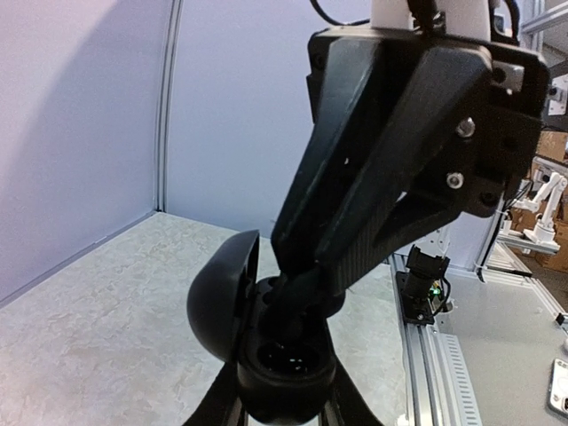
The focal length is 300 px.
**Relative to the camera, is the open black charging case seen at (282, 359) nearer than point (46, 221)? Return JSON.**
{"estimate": true}

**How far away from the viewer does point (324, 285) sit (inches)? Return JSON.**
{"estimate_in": 2.6}

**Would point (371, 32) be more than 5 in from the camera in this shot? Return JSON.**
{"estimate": false}

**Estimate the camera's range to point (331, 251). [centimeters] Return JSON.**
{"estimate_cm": 6.4}

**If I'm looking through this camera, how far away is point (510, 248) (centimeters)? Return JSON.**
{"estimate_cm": 100.7}

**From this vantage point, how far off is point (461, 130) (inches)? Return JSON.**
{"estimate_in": 3.3}

